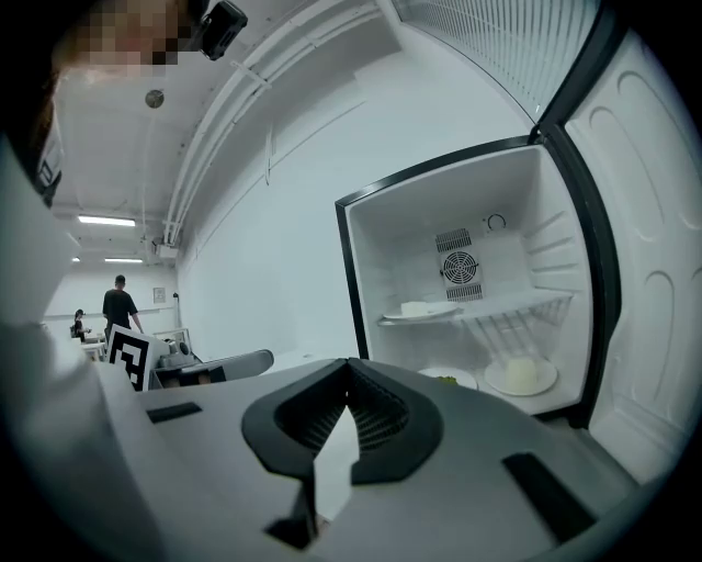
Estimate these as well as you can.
Q1. Say the depth of the spot at (392, 278). (in inches) No need to be exact. Don't use digits.
A1. seventeen inches

Q2. What's the distance between the spot at (408, 319) and the spot at (348, 307), in inches? No need to be exact. Don't use digits.
A2. nineteen inches

Q3. Between the spot at (248, 326) and the spot at (348, 307), what's closest to the camera?
A3. the spot at (348, 307)

Q4. How far away does the spot at (408, 319) sit from the point where this was shot, in inches? No need to be exact. Don't use digits.
A4. twelve inches

Q5. What's the range from the camera to the spot at (267, 276), in inches? No need to be exact. Don't use digits.
A5. forty-four inches

Q6. Tell me how far into the scene the spot at (253, 314) sits, measured from the camera. (in inches) No need to be exact. Don't use digits.
A6. forty-eight inches

Q7. Is distance camera to the spot at (338, 170) smaller than 40 inches? Return a boolean.
A7. true

Q8. Find the real distance, not the image one, between the spot at (253, 314) and the spot at (338, 170). (in inches) No need to be exact. Don't use digits.
A8. forty-seven inches

